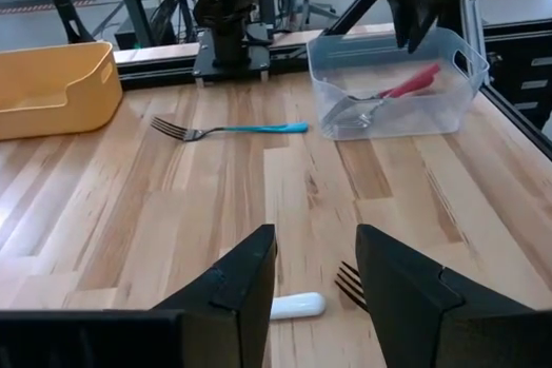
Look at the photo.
### How far am I from the teal fork, measured at the fingertips? [mm]
394

